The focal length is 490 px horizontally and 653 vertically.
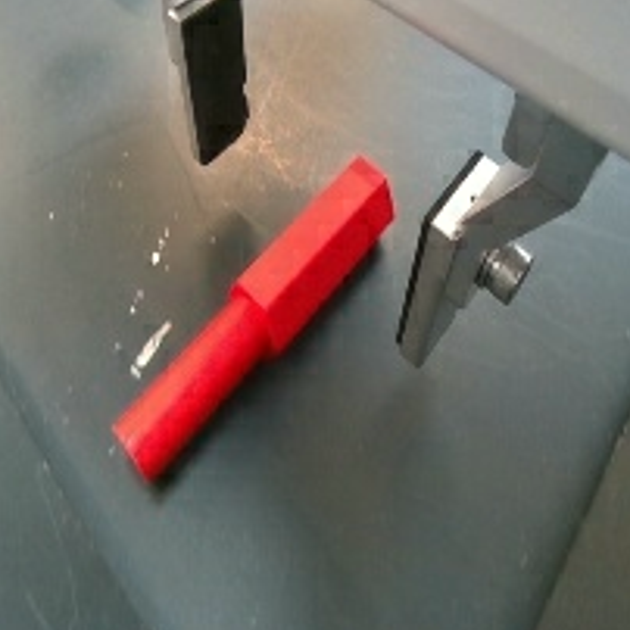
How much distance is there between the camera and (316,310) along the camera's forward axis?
159 millimetres

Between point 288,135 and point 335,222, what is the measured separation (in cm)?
5.9

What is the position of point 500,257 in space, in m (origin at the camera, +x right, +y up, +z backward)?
(0.042, 0.010, -0.114)

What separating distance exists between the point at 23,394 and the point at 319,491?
0.304ft

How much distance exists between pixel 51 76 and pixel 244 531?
0.577ft

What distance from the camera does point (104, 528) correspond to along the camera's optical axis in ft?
0.416

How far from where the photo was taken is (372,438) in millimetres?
141

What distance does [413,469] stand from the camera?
0.452 ft

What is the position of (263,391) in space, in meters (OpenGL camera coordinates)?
(-0.016, -0.017, -0.146)

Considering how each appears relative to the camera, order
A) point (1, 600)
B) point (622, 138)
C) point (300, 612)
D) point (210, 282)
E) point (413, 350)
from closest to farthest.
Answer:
point (622, 138), point (1, 600), point (300, 612), point (413, 350), point (210, 282)

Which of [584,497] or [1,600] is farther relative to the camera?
[584,497]

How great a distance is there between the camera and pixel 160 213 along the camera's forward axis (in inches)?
6.90

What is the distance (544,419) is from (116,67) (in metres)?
0.199

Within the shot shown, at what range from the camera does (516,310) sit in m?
0.162

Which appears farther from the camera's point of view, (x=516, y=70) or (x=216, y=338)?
(x=216, y=338)

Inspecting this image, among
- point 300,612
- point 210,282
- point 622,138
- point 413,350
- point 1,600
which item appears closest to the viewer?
point 622,138

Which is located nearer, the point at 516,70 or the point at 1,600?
the point at 516,70

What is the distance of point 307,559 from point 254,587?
1.5 centimetres

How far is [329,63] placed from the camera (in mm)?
216

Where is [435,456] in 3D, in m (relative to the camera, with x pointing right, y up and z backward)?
(0.034, -0.030, -0.139)

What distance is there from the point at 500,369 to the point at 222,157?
11.6 centimetres

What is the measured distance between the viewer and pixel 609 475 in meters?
0.130

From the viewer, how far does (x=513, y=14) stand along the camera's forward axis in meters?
0.065
